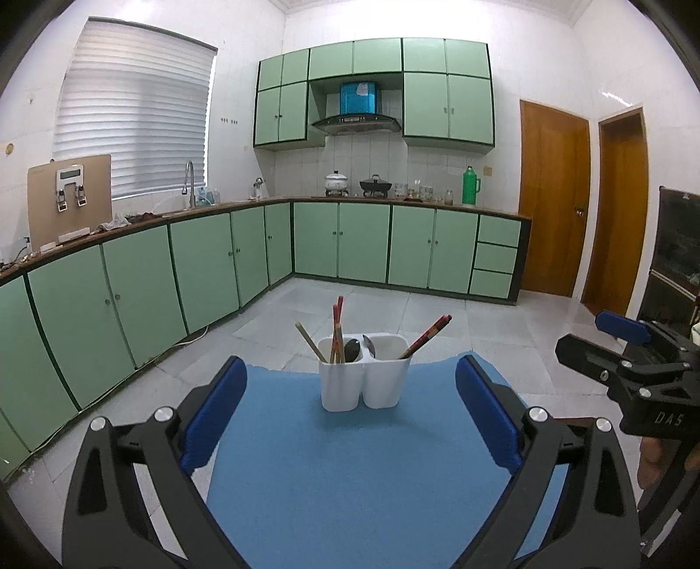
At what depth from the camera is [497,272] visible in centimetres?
202.2

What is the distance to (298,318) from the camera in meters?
1.842

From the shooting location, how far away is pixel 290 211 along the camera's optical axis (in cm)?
243.1

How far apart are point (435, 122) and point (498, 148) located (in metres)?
0.795

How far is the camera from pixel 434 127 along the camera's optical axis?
1877mm

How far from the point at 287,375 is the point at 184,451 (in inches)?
19.47

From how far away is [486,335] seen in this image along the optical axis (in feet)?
5.343

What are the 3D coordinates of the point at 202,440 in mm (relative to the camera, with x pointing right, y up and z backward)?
(-53, -55, -73)

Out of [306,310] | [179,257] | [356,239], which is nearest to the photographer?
[179,257]

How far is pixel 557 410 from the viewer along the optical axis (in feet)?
3.022

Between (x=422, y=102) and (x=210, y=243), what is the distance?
6.507ft

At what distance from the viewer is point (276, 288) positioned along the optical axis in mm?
2350

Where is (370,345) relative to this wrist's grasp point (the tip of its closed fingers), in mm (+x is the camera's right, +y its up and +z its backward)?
(31, -62, -302)

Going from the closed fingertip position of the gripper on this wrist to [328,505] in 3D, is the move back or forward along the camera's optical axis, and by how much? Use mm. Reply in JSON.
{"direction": "forward", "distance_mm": 136}

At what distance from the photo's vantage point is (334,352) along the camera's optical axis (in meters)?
0.370

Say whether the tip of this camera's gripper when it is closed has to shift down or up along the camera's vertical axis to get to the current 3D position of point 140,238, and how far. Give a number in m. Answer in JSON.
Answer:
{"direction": "up", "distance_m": 0.276}

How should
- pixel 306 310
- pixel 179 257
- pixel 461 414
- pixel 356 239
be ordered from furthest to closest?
pixel 356 239, pixel 306 310, pixel 179 257, pixel 461 414

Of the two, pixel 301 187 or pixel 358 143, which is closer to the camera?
pixel 358 143

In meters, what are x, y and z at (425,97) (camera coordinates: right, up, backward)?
(0.620, 1.592, -1.794)

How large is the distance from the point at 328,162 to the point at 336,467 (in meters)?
2.881

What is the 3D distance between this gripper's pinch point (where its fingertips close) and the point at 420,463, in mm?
324

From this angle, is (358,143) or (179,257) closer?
(179,257)

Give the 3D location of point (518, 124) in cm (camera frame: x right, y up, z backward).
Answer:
(167.0, 162.9, -194.4)

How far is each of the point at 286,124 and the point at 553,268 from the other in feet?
10.345

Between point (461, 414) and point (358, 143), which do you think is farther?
point (358, 143)

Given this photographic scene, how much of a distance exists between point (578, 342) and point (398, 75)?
8.567ft

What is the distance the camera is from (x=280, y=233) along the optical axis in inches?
91.34
